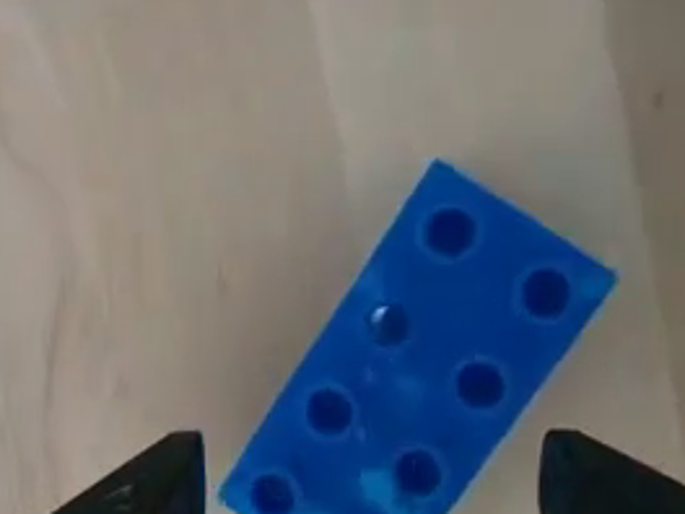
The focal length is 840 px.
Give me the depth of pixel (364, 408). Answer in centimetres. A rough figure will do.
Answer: Around 12 cm.
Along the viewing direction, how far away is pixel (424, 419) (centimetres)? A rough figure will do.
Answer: Around 12 cm.
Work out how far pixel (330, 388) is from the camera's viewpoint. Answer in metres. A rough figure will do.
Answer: Around 0.12 m.
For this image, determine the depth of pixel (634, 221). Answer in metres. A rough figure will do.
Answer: Around 0.14 m.
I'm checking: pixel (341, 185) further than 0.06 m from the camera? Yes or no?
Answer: Yes.
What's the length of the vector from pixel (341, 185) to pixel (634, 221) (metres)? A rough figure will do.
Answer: Around 0.05 m.
